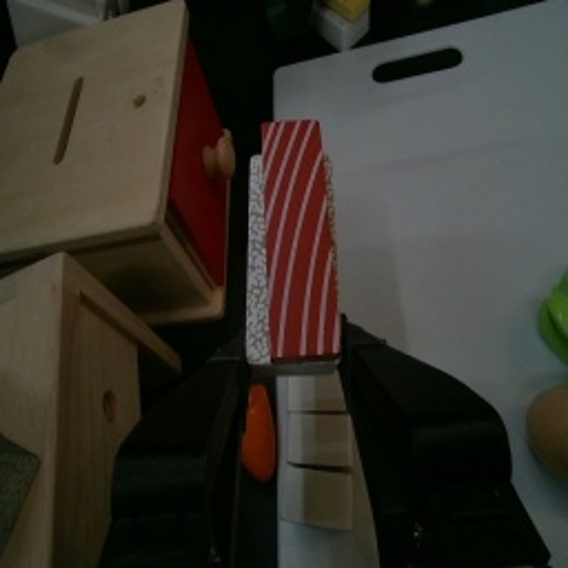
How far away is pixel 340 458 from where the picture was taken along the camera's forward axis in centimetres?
19.4

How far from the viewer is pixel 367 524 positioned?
0.186m

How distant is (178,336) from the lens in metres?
0.251

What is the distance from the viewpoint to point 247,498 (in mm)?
203
